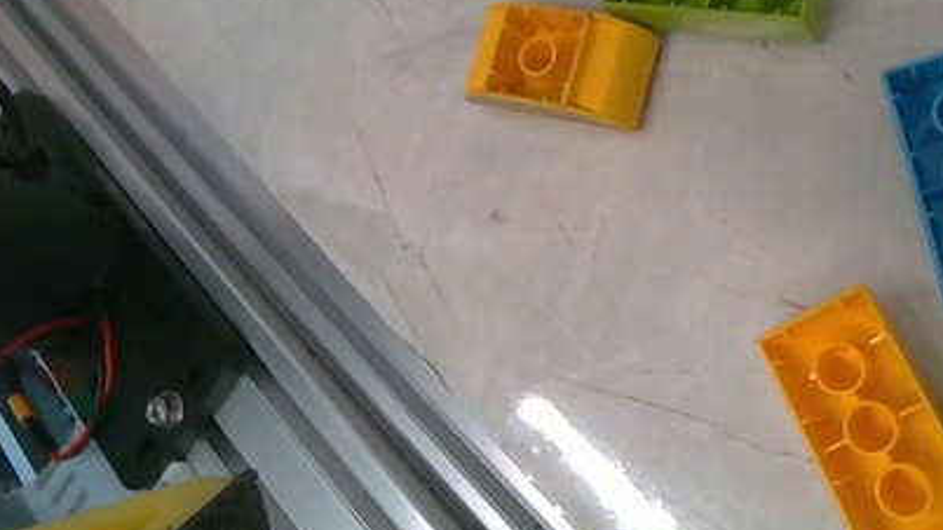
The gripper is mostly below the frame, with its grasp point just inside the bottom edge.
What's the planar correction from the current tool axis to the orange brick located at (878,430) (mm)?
65 millimetres to the right; 83 millimetres down.

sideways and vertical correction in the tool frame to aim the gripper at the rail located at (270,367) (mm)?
125 millimetres to the left; 140 millimetres down.

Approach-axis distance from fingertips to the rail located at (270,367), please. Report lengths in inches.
8.0 inches.

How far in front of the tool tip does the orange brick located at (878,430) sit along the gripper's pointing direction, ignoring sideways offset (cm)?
10.6 centimetres.

